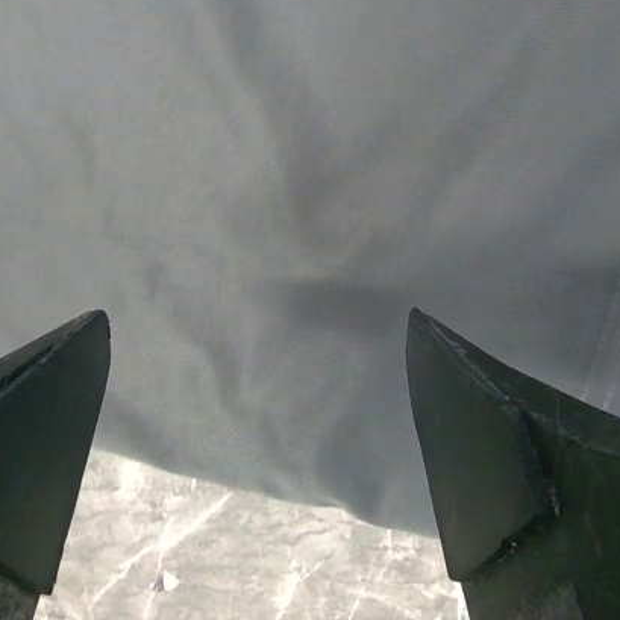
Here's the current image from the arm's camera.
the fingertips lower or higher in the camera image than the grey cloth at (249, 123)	lower
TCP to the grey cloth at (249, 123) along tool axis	7.0 cm
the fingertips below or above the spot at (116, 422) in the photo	above
